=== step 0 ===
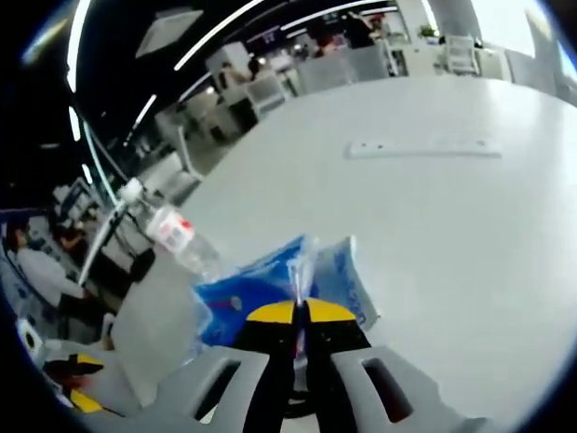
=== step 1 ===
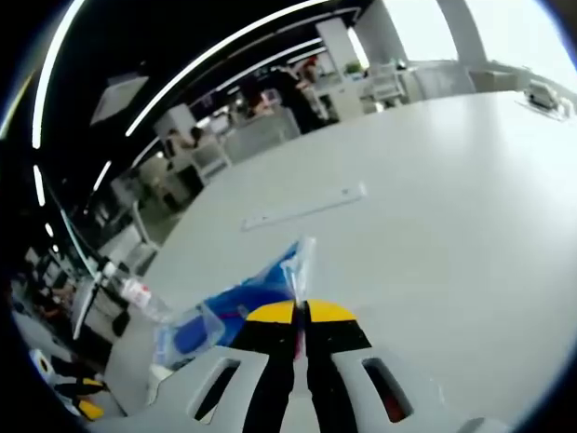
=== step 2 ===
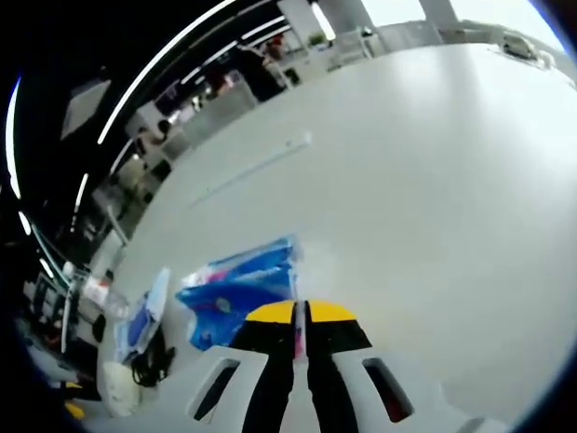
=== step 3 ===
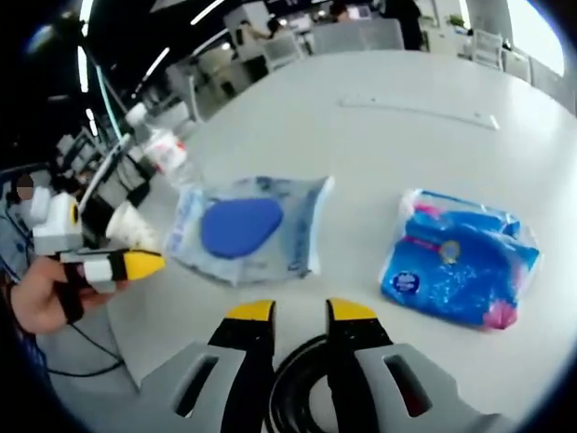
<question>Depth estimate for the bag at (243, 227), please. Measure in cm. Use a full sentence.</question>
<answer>From the look of it, the bag at (243, 227) is 20.1 cm from the camera.</answer>
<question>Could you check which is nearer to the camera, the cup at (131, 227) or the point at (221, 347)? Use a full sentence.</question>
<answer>Of the point at (221, 347) and the cup at (131, 227), the one nearer the lens is the point at (221, 347).</answer>
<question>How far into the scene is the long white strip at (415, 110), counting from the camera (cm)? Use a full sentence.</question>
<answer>In camera coordinates, the long white strip at (415, 110) has a depth of 23.2 cm.</answer>
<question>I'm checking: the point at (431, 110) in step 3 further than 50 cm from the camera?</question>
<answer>no</answer>
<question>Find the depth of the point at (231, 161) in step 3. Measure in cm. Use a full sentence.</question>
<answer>The z-distance from the camera to the point at (231, 161) in step 3 is 31.7 cm.</answer>
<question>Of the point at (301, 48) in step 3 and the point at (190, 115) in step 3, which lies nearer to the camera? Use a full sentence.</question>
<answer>The nearer to the camera, of the point at (301, 48) in step 3 and the point at (190, 115) in step 3, is the point at (190, 115) in step 3.</answer>
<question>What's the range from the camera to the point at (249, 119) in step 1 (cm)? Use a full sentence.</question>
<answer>From the lens, the point at (249, 119) in step 1 is about 219.3 cm away.</answer>
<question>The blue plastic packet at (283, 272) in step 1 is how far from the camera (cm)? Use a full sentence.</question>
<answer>The camera sees the blue plastic packet at (283, 272) in step 1 at a depth of 12.3 cm.</answer>
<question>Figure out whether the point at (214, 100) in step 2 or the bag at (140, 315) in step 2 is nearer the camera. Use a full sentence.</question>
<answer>Of the bag at (140, 315) in step 2 and the point at (214, 100) in step 2, the camera is closer to the bag at (140, 315) in step 2.</answer>
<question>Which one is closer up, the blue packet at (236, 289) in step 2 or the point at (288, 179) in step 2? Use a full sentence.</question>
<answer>Looking at the blue packet at (236, 289) in step 2 and the point at (288, 179) in step 2, what sits nearer the lens is the blue packet at (236, 289) in step 2.</answer>
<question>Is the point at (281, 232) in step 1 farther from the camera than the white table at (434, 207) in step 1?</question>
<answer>yes</answer>
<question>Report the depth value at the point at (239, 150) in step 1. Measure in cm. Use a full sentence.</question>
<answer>Relative to the camera, the point at (239, 150) in step 1 sits at a depth of 104.8 cm.</answer>
